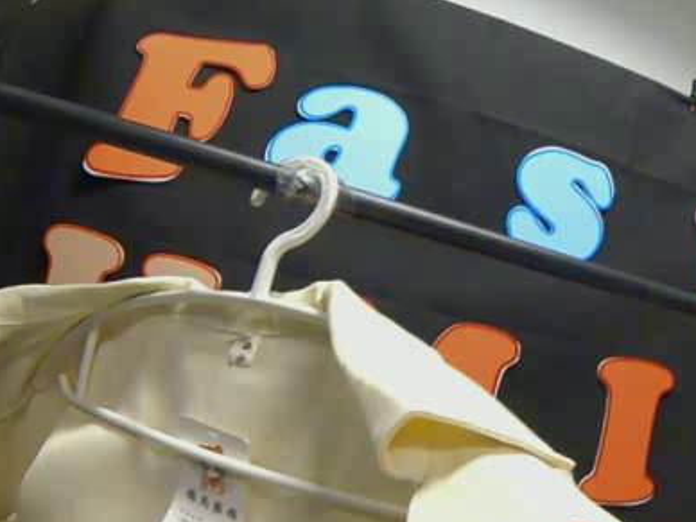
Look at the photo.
In camera coordinates, the surface at x=695, y=201 has a depth of 109.4 cm.
In camera coordinates, the surface at x=530, y=325 has a depth of 98.8 cm.
In camera coordinates, the surface at x=589, y=228 has a depth of 105.4 cm.
In camera coordinates, the surface at x=596, y=329 has a depth of 99.5 cm.
